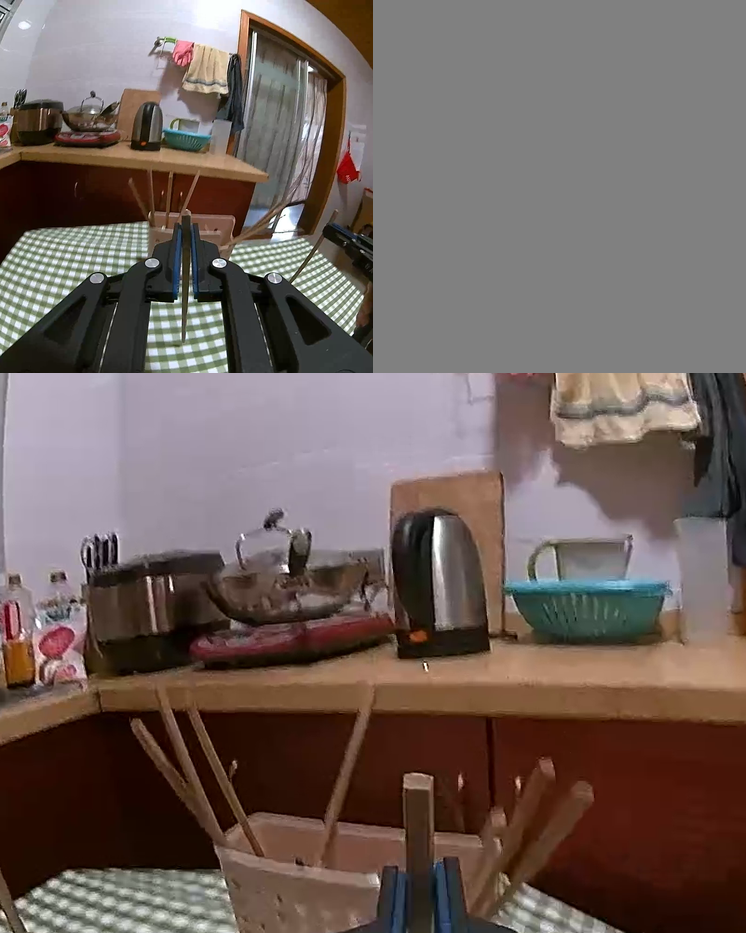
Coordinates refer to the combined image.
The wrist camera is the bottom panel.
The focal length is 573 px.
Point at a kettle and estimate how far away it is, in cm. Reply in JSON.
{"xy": [442, 598], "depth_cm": 82.6}
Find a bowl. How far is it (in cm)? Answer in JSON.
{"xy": [587, 611], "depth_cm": 86.8}
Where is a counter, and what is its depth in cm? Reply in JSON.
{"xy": [601, 682], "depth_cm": 61.0}
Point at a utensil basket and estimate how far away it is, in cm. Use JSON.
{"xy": [312, 905], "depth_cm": 33.5}
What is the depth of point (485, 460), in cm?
112.0
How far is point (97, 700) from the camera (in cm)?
92.5
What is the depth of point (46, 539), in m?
1.295
